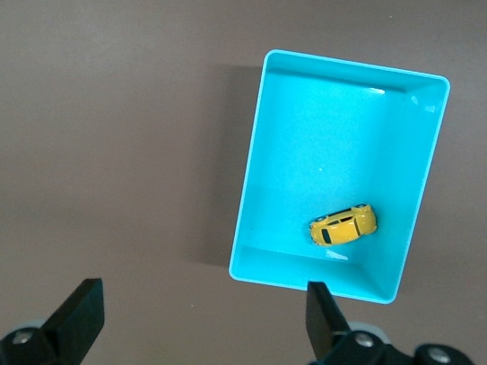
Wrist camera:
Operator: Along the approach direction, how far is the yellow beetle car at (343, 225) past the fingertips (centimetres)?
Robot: About 36.6 cm
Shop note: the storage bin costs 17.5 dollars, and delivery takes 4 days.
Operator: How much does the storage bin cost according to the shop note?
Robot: The storage bin costs 17.5 dollars.
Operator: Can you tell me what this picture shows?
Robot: A small yellow toy car sits in a bright blue plastic tray on a plain brownish-grey surface, with two black gripper fingers at the bottom edge.
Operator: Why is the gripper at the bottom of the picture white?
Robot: It's actually mostly black.
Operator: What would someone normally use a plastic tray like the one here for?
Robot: It is normally used for holding or sorting small items.
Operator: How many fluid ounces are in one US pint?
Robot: 16 fluid ounces
